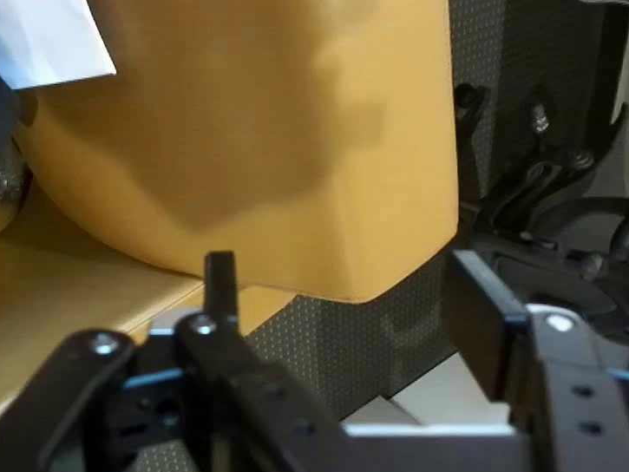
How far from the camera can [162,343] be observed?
12.4 cm

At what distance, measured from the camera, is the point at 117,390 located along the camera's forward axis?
11.1cm

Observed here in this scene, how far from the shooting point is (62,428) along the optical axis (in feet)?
0.300

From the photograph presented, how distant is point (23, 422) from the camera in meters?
0.092

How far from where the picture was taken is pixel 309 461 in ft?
0.265
